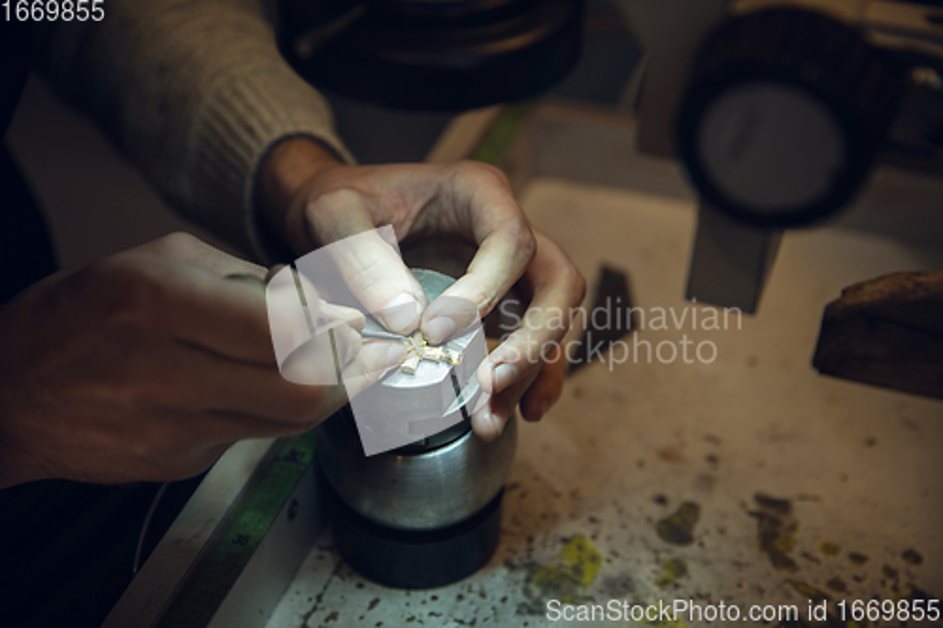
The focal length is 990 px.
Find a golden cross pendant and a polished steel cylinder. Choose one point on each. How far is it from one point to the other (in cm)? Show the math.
Golden cross pendant: pixel (427, 353), depth ≈ 36.0 cm
Polished steel cylinder: pixel (417, 466), depth ≈ 36.7 cm
Offset in the image plane ≈ 4.2 cm
Depth offset = 36.7 - 36.0 = 0.7 cm
Total distance = √(offset in the image plane² + depth offset²) = √(4.2² + 0.7²) = 4.3 cm
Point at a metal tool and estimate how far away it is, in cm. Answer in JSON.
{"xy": [419, 478], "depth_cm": 37.0}
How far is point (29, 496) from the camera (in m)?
0.427
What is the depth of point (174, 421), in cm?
31.7
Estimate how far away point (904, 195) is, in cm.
55.3
